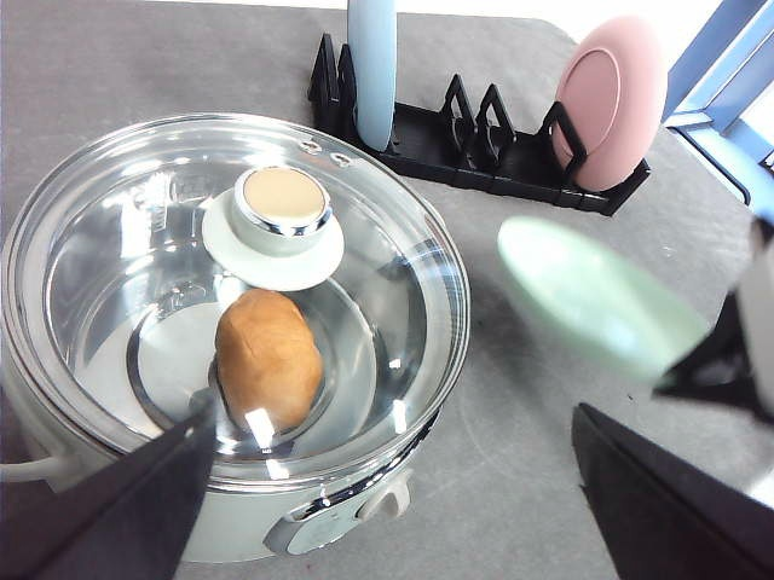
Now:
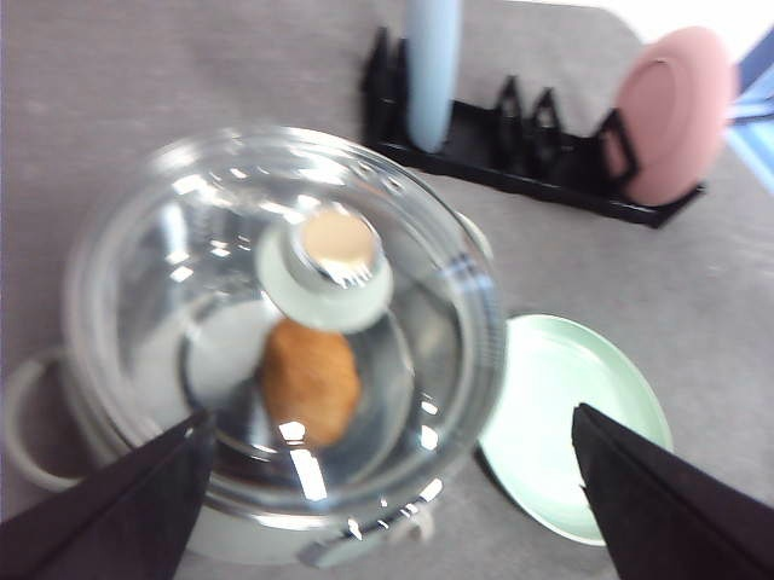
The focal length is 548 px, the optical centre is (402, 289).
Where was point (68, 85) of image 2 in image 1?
[7, 104]
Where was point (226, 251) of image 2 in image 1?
[177, 248]
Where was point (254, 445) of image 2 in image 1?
[217, 437]
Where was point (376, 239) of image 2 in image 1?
[323, 194]
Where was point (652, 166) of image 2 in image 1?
[598, 151]
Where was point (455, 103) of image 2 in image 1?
[403, 105]
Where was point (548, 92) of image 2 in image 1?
[492, 89]
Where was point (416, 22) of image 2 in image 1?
[357, 23]
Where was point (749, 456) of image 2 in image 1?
[723, 422]
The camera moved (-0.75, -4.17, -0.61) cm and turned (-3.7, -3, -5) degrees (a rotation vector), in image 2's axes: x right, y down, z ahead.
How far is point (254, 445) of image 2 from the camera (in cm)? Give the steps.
Match in image 1: (217, 437)
Lens distortion: small
Without the rotation = (217, 437) rotated by (3.7, 3, 5) degrees = (241, 383)
Disparity in y = 383 − 445 = -62 px
Pixels from centre = 383 − 289 = 94 px
Depth = (focal length × move down − pixels from centre × move ahead) ÷ disparity = (548 × (-4.17) − 94 × (-0.61)) ÷ (-62) = (-2285.16 − (-57.34)) ÷ (-62) = -2227.82 ÷ (-62) = 35.9 cm
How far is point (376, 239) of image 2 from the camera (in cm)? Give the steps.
Match in image 1: (323, 194)
Lens distortion: small
Without the rotation = (323, 194) rotated by (3.7, 3, 5) degrees = (361, 152)
Disparity in y = 152 − 239 = -87 px
Pixels from centre = 152 − 289 = -137 px
Depth = (focal length × move down − pixels from centre × move ahead) ÷ disparity = (548 × (-4.17) − (-137) × (-0.61)) ÷ (-87) = (-2285.16 − 83.57) ÷ (-87) = -2368.73 ÷ (-87) = 27.2 cm
